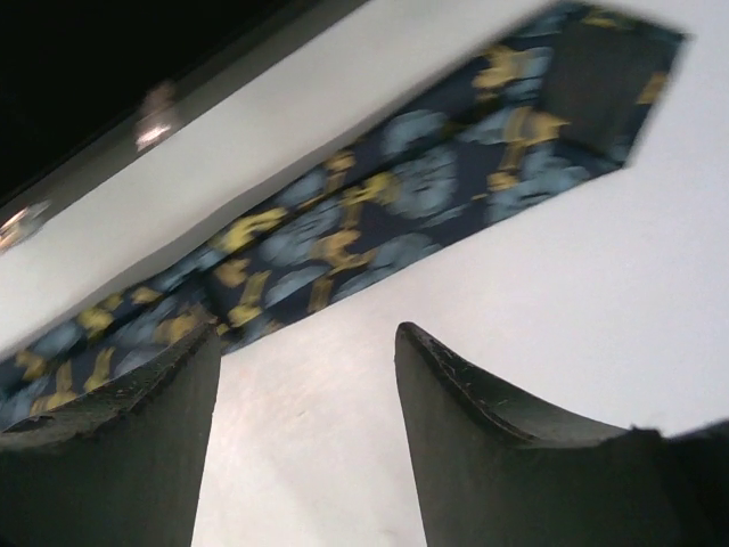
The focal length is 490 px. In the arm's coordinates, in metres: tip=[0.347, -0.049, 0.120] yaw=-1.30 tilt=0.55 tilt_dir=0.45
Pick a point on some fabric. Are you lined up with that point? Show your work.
Fabric: pixel (465, 160)
Where the gripper would land: (329, 239)
Error right in the picture ≈ 0.064 m
Error up in the picture ≈ 0.039 m
Picture right, in the arm's axes = (cos(yaw), sin(yaw)) = (cos(-1.30), sin(-1.30)) = (0.267, -0.964)
Picture up, in the arm's axes = (-sin(yaw), cos(yaw)) = (0.964, 0.267)
Move = error right * picture right + error up * picture up = 0.064 * (0.267, -0.964) + 0.039 * (0.964, 0.267) = (0.055, -0.051) m
Goal = tip + move = (0.347, -0.049) + (0.055, -0.051) = (0.402, -0.100) m
Length of the move = sqrt(0.055^2 + (-0.051)^2) = 0.075 m
Lined up (within 0.02 m)? 0.075 >= 0.02, so no
